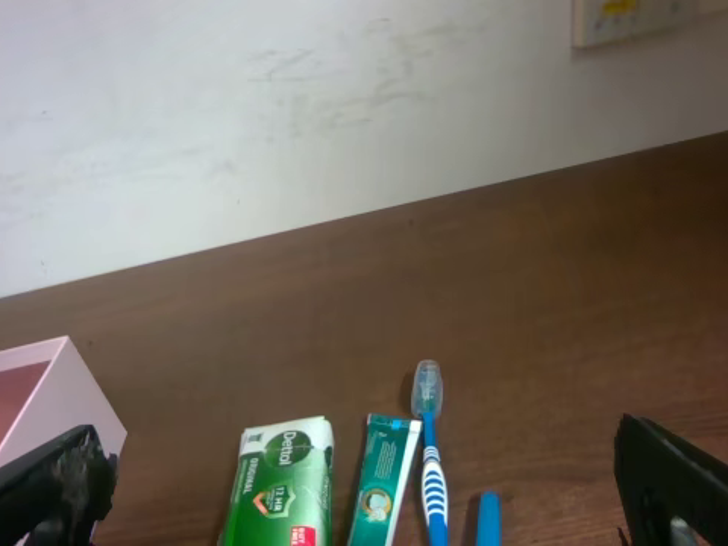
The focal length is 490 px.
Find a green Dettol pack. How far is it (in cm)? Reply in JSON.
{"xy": [278, 516], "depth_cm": 24.2}
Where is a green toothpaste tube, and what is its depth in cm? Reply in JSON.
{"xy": [390, 442], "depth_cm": 29.1}
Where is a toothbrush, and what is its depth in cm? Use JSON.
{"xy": [426, 392], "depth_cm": 31.0}
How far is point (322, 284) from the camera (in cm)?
49.5
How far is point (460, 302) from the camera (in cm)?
42.1
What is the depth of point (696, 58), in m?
0.580
